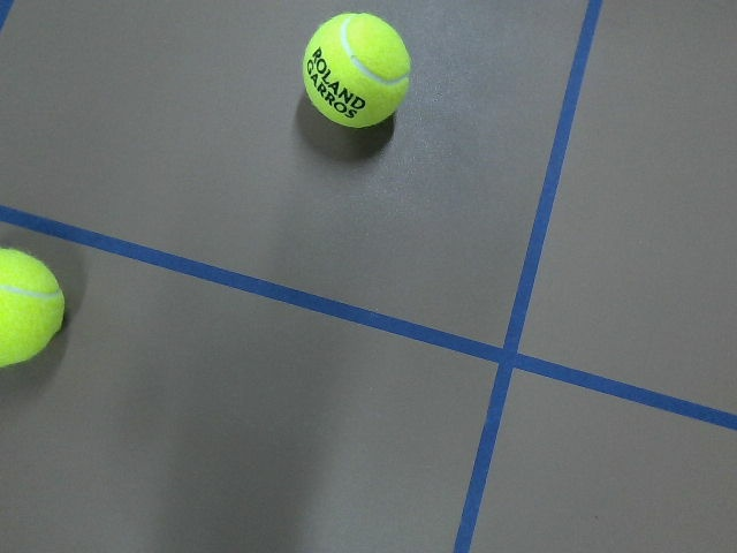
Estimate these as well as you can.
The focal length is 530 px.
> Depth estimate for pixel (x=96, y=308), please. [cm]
Approx. 34.6 cm.
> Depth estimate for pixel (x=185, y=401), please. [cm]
Approx. 34.2 cm.
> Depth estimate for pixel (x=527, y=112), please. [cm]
Approx. 38.2 cm.
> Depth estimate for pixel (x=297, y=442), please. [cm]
Approx. 34.4 cm.
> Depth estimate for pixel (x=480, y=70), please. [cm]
Approx. 38.3 cm.
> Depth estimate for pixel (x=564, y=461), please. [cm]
Approx. 35.3 cm.
